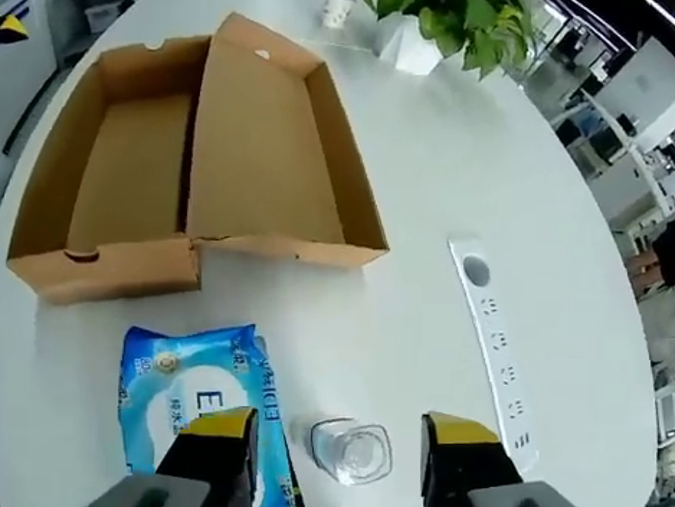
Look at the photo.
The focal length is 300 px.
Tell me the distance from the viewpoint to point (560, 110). 310.5 cm
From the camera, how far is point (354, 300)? 27.8 cm
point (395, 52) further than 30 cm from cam Yes
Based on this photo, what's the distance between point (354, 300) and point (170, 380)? 17.3 cm
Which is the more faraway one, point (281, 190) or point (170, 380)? Point (281, 190)
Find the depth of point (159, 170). 27.7 cm
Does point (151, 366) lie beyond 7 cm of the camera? Yes
